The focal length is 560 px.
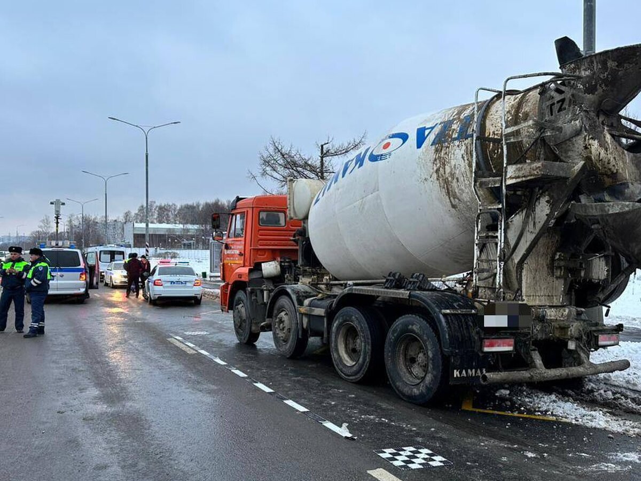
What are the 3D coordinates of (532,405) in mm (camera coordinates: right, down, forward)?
(2302, 1797, 6102)

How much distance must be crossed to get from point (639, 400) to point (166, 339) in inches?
318

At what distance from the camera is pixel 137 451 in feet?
15.3

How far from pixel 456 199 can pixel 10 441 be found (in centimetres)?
488

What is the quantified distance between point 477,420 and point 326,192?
13.9ft

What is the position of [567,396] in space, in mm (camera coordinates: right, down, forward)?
(2871, 1809, 6523)

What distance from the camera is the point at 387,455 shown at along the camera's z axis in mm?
4551

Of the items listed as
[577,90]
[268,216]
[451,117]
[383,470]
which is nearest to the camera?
[383,470]

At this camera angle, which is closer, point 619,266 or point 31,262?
point 619,266

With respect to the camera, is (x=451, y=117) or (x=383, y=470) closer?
(x=383, y=470)

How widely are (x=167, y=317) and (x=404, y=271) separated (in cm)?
951

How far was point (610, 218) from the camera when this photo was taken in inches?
213

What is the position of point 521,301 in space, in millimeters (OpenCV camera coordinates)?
(2057, 627, 5758)

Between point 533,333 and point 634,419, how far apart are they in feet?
4.13

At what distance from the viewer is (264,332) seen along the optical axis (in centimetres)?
1086

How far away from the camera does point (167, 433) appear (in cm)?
514

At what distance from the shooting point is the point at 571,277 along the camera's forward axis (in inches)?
240

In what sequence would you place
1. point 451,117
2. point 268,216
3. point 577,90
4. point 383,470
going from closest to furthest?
point 383,470 → point 577,90 → point 451,117 → point 268,216

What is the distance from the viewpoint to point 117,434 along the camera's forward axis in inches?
201

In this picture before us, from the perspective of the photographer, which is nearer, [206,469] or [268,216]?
[206,469]

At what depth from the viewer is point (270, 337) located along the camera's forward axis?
37.8ft

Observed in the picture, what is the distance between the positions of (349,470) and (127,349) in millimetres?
6633

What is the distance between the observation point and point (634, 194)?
5441mm
